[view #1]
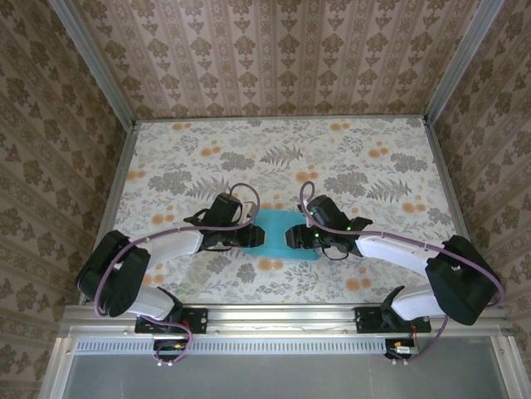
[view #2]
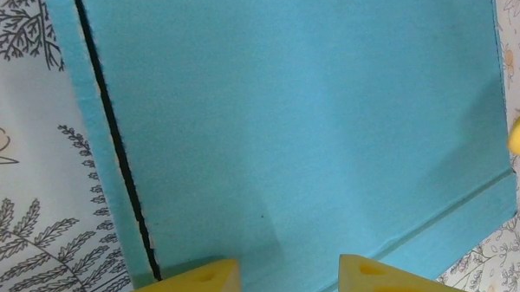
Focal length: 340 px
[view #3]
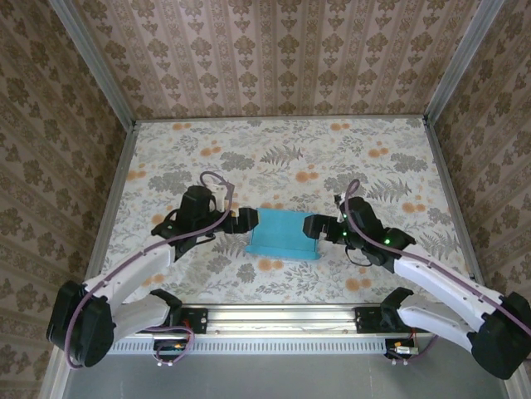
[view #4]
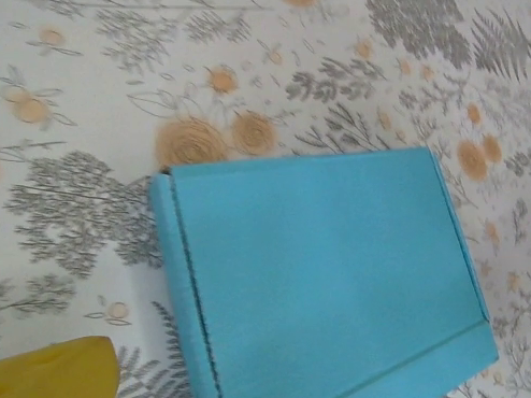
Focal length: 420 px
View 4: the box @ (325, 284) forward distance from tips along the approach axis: 0.11 m.
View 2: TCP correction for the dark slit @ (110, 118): 0.04 m left; 0.04 m up.
